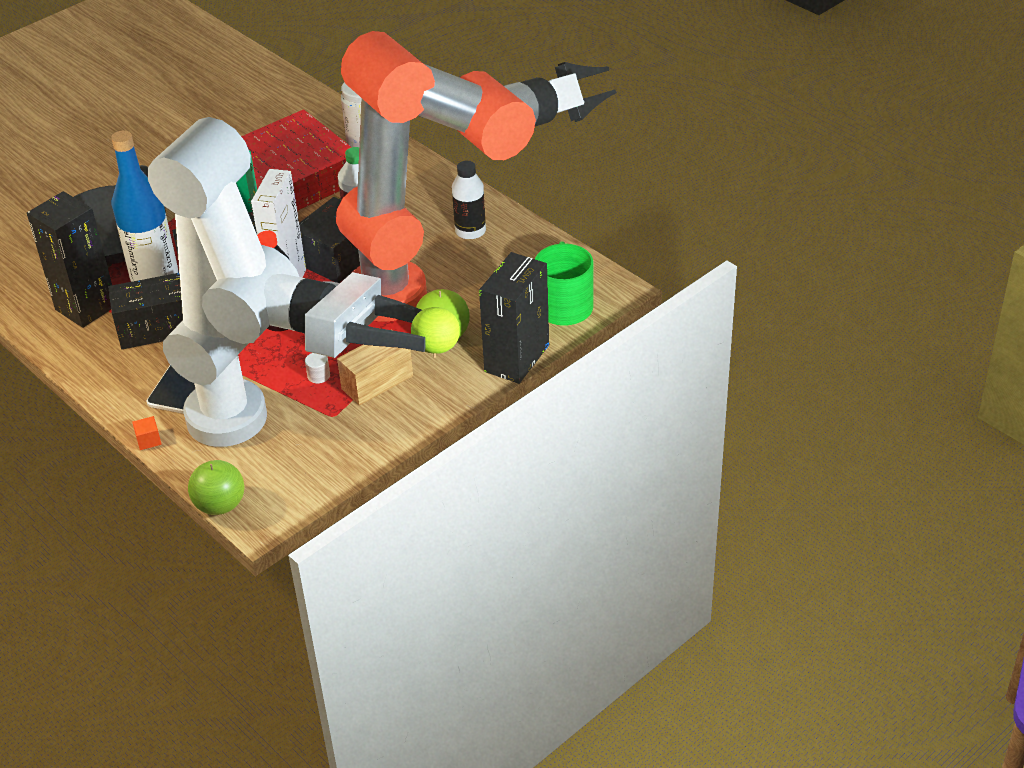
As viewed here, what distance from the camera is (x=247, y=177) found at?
2.632 m

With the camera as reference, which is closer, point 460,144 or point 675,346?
point 675,346

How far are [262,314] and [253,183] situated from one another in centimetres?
62.6

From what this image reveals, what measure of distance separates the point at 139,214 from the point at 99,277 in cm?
14.1

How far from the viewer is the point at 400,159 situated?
240.4 cm

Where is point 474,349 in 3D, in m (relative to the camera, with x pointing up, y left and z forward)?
(0.053, 0.057, 2.506)

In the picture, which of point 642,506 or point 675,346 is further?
point 642,506

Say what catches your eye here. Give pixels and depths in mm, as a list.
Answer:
- bottle [140,217]: 2482 mm
- box [72,258]: 2493 mm

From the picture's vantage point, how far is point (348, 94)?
2.785m

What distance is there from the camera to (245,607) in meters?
3.070

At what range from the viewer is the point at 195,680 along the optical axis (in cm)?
295.1

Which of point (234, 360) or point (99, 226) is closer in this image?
point (234, 360)

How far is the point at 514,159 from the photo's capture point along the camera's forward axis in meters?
4.091

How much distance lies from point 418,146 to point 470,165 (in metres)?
0.294

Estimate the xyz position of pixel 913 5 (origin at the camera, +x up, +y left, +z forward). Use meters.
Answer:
(1.051, -1.115, 4.560)

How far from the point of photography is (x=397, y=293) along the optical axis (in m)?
2.554

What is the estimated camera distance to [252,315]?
6.852 ft

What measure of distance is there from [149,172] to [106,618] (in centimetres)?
126.6
